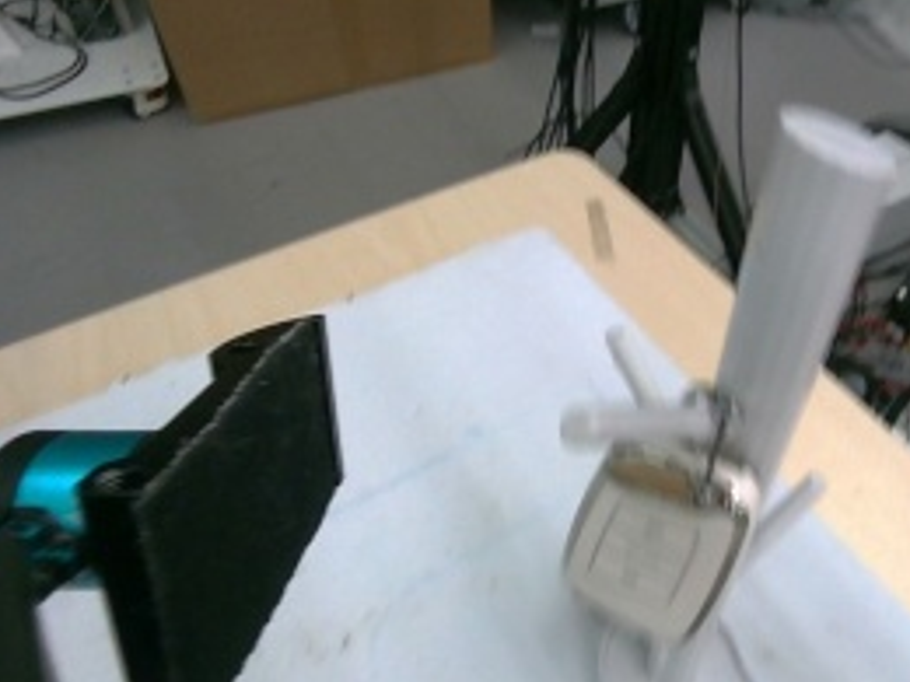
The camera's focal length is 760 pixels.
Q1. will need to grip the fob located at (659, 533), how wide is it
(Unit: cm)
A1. 3.9 cm

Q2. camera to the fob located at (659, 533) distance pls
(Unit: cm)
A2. 18.3 cm

